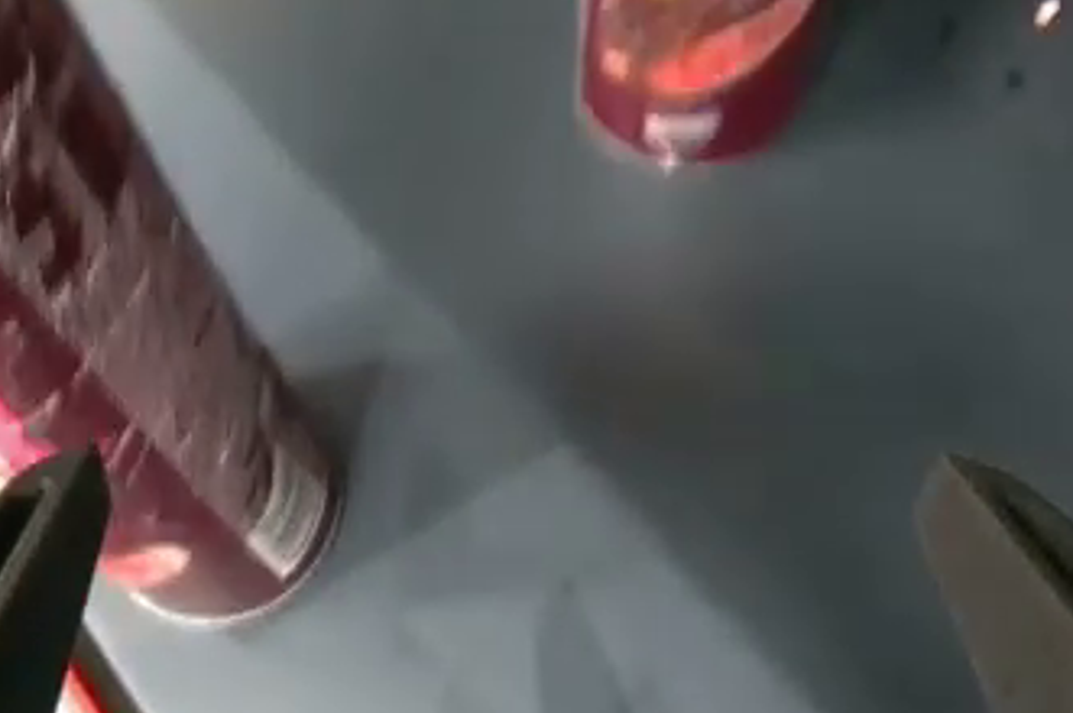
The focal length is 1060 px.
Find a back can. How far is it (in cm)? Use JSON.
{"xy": [714, 50], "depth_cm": 27.8}
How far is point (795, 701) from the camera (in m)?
0.26
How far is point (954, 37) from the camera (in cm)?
29.7
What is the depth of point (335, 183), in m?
0.34
